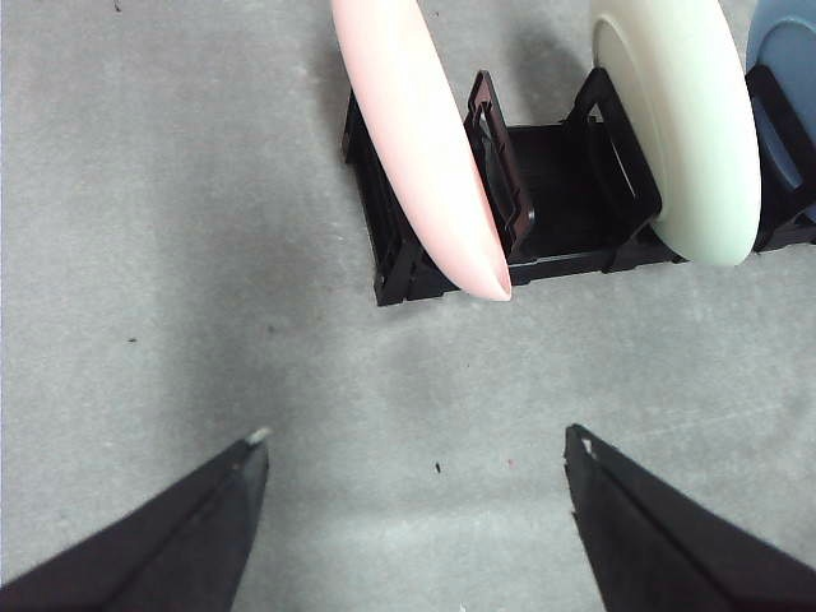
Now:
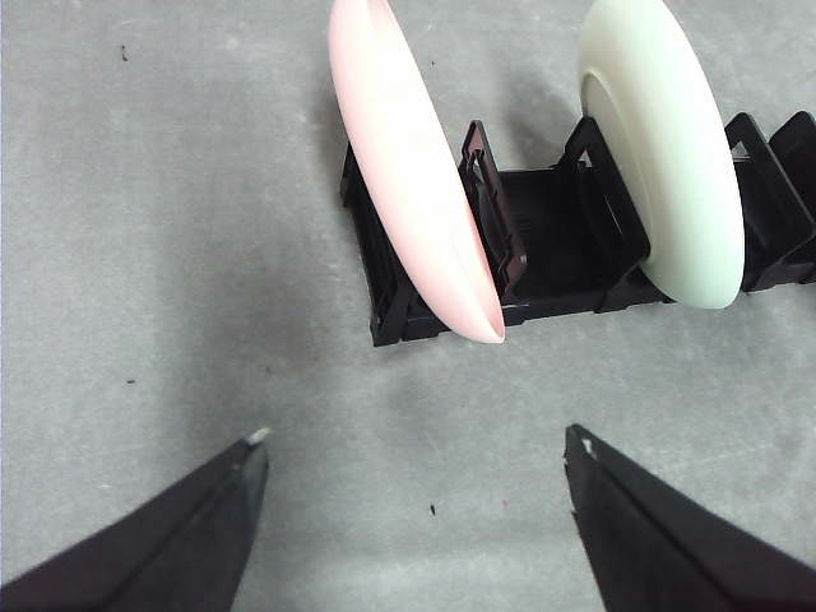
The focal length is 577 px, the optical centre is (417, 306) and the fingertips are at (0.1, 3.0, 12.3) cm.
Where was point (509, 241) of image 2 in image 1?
[517, 198]
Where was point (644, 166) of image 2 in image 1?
[658, 118]
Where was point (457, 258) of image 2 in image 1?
[463, 211]
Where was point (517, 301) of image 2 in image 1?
[523, 260]
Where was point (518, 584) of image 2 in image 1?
[523, 541]
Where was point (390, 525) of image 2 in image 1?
[396, 483]
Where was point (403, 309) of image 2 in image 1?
[407, 268]
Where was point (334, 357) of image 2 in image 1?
[338, 317]
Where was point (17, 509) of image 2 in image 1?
[20, 467]
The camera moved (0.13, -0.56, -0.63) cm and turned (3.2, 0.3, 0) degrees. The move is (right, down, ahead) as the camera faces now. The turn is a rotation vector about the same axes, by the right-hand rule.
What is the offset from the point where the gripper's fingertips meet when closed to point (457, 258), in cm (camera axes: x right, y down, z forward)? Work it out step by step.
Match in image 1: (463, 211)
Lens distortion: small
Without the rotation = (463, 211) rotated by (-3.2, -0.3, 0) degrees = (460, 244)
Disparity in y = 244 − 258 = -14 px
Pixels from centre = 244 − 306 = -62 px
Depth = (focal length × move down − pixels from centre × move ahead) ÷ disparity = (577 × (-0.56) − (-62) × (-0.63)) ÷ (-14) = (-323.12 − 39.06) ÷ (-14) = -362.18 ÷ (-14) = 25.9 cm
Right of the camera = (x − centre x) × depth ÷ focal length = (457 − 417) × 25.9 ÷ 577 = 1.8 cm
Down from the camera = (y − centre y) × depth ÷ focal length = (258 − 306) × 25.9 ÷ 577 = -2.2 cm
From the fingertips = (right, down, depth) − fingertips = (1.8, -2.2, 25.9) − (0.1, 3.0, 12.3) = (1.7, -5.2, 13.6) cm
Between the fingers? no
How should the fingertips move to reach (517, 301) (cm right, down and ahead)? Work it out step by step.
Match in image 1: (523, 260)
Lens distortion: small
Without the rotation = (523, 260) rotated by (-3.2, -0.3, 0) degrees = (520, 292)
Disparity in y = 292 − 301 = -9 px, too small to triangulate
Depth ≈ 37.4 cm
Right of the camera = (x − centre x) × depth ÷ focal length = (517 − 417) × 37.4 ÷ 577 = 6.5 cm
Down from the camera = (y − centre y) × depth ÷ focal length = (301 − 306) × 37.4 ÷ 577 = -0.3 cm
From the fingertips = (right, down, depth) − fingertips = (6.5, -0.3, 37.4) − (0.1, 3.0, 12.3) = (6.4, -3.3, 25.1) cm
Between the fingers? no
